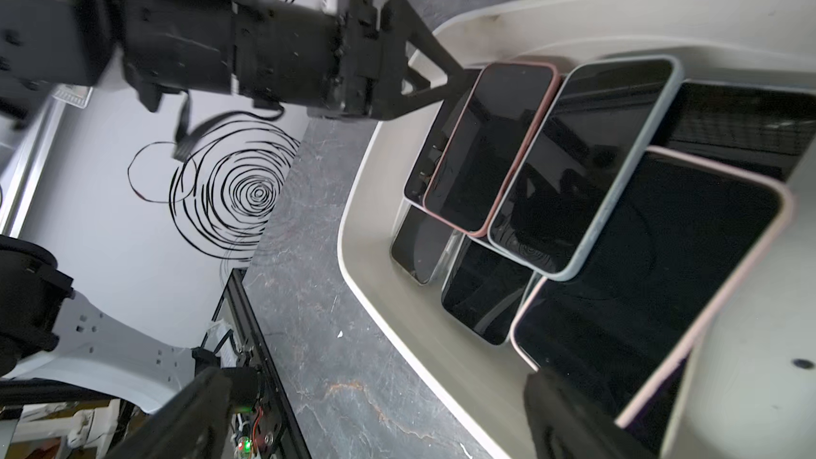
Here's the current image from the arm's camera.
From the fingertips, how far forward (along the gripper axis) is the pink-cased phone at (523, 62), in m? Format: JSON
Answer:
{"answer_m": 0.263}
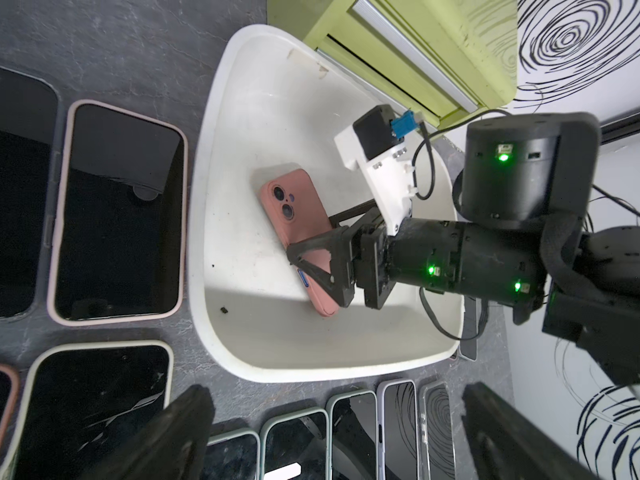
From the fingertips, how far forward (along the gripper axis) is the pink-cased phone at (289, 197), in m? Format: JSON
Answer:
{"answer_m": 0.200}
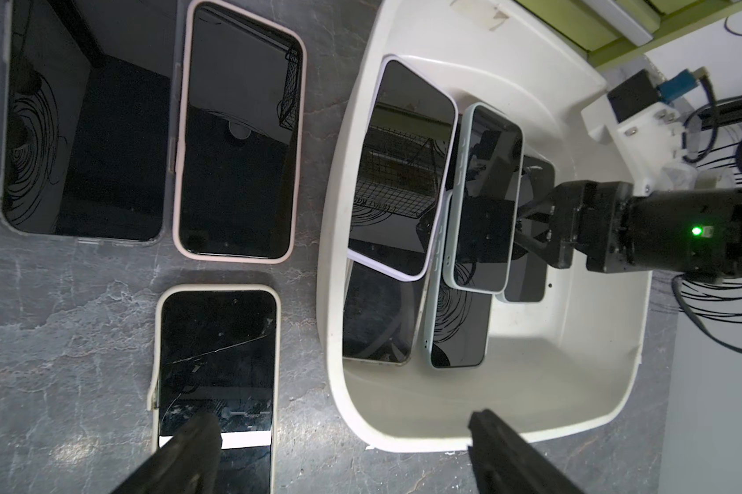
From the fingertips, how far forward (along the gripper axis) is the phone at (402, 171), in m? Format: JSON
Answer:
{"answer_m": 0.159}
